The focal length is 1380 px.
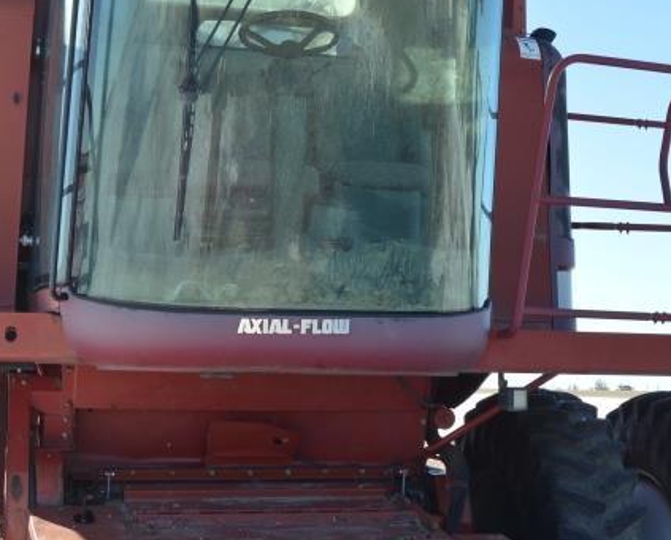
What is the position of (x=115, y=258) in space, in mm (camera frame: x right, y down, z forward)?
(-685, -37, 4259)

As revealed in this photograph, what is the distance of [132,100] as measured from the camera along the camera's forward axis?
4.26 m

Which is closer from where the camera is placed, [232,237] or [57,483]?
[232,237]

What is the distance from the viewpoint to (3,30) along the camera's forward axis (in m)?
5.28

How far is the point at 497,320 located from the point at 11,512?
6.48 feet

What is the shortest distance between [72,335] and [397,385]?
5.22 feet

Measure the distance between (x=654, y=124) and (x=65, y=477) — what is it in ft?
10.0

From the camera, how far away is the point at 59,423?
5106mm

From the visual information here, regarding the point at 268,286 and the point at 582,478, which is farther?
the point at 582,478

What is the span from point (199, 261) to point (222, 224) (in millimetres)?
134

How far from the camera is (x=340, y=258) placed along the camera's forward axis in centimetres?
437

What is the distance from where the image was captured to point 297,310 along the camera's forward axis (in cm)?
429

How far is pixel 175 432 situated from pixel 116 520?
63 cm

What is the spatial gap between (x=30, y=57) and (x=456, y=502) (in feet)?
7.87

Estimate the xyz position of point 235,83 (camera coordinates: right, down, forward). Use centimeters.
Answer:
(-31, -58, 427)

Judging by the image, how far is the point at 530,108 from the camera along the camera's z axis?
238 inches

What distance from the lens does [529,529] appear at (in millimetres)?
5532

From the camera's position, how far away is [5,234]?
17.2 feet

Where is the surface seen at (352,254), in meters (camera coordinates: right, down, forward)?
(0.05, -0.05, 4.38)

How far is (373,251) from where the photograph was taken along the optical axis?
174 inches

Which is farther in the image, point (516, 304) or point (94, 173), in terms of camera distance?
point (516, 304)
